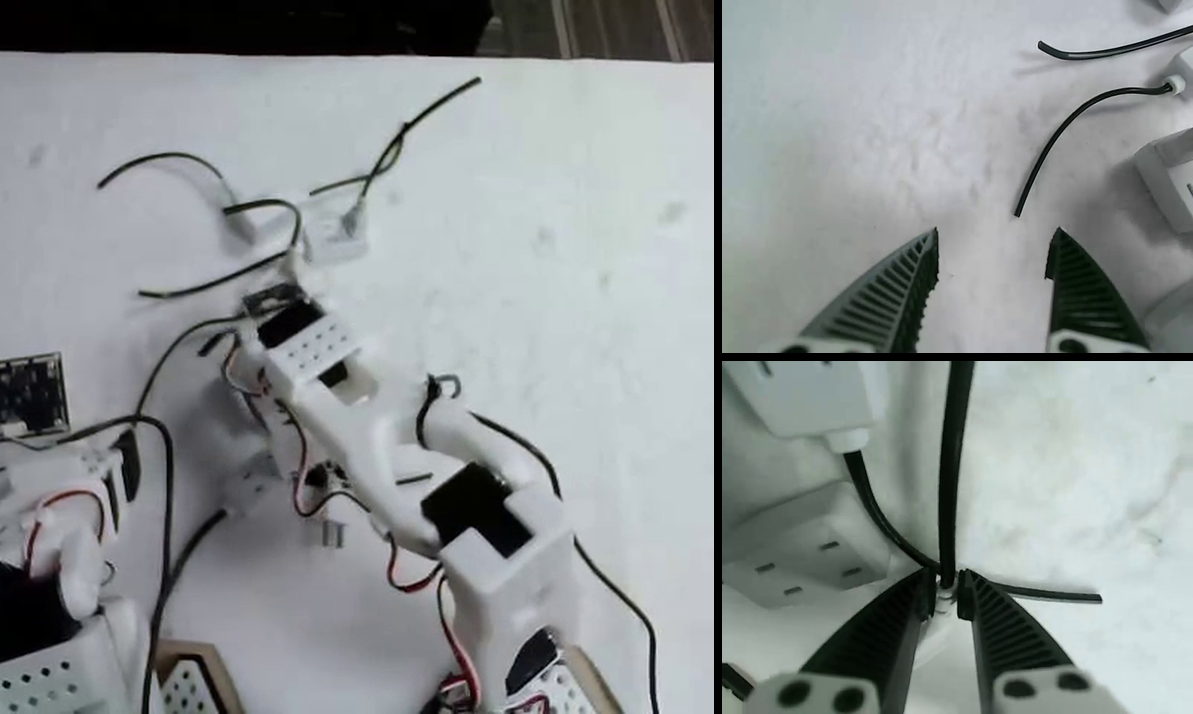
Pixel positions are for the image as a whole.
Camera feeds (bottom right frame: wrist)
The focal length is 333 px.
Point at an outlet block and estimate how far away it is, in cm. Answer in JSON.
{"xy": [795, 559], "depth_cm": 9.9}
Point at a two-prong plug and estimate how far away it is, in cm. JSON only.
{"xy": [943, 595], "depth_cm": 12.8}
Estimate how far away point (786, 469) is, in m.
0.102
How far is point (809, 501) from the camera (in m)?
0.101
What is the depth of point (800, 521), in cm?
9.4
